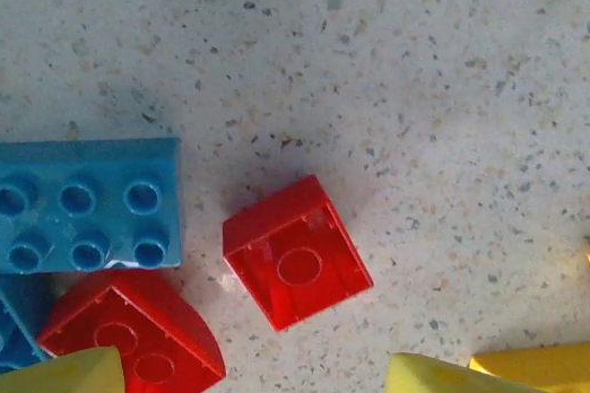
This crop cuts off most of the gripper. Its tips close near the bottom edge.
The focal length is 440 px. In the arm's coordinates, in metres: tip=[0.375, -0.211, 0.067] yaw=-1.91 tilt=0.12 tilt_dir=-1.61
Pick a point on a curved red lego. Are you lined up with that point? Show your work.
Curved red lego: at (135, 338)
Where the gripper would land: (241, 289)
Gap right in the image ≈ -0.031 m
Gap up in the image ≈ -0.017 m
Image right, in the arm's axes = (cos(yaw), sin(yaw)) = (cos(-1.91), sin(-1.91)) = (-0.333, -0.943)
Image up, in the arm's axes = (-sin(yaw), cos(yaw)) = (0.943, -0.333)
Move = gap right * image right + gap up * image up = -0.031 * (-0.333, -0.943) + (-0.017) * (0.943, -0.333) = (-0.006, 0.035) m
New position = tip + move = (0.375, -0.211) + (-0.006, 0.035) = (0.369, -0.176) m
Length of the move = sqrt((-0.006)^2 + 0.035^2) = 0.036 m
Lined up (within 0.02 m)? 0.036 >= 0.02, so no
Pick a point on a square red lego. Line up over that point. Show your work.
Square red lego: at (298, 268)
Where the gripper would land: (241, 289)
Gap right in the image ≈ 0.016 m
Gap up in the image ≈ 0.005 m
Image right, in the arm's axes = (cos(yaw), sin(yaw)) = (cos(-1.91), sin(-1.91)) = (-0.333, -0.943)
Image up, in the arm's axes = (-sin(yaw), cos(yaw)) = (0.943, -0.333)
Move = gap right * image right + gap up * image up = 0.016 * (-0.333, -0.943) + 0.005 * (0.943, -0.333) = (-0.001, -0.017) m
New position = tip + move = (0.375, -0.211) + (-0.001, -0.017) = (0.374, -0.228) m
Length of the move = sqrt((-0.001)^2 + (-0.017)^2) = 0.017 m
Lined up to begin with (within 0.02 m)? 0.017 < 0.02, so yes
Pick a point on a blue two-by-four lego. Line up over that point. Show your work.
Blue two-by-four lego: at (55, 219)
Where the gripper would land: (241, 289)
Gap right in the image ≈ -0.047 m
Gap up in the image ≈ 0.022 m
Image right, in the arm's axes = (cos(yaw), sin(yaw)) = (cos(-1.91), sin(-1.91)) = (-0.333, -0.943)
Image up, in the arm's axes = (-sin(yaw), cos(yaw)) = (0.943, -0.333)
Move = gap right * image right + gap up * image up = -0.047 * (-0.333, -0.943) + 0.022 * (0.943, -0.333) = (0.036, 0.037) m
New position = tip + move = (0.375, -0.211) + (0.036, 0.037) = (0.411, -0.174) m
Length of the move = sqrt(0.036^2 + 0.037^2) = 0.052 m
Lined up to begin with (within 0.02 m)? 0.052 >= 0.02, so no
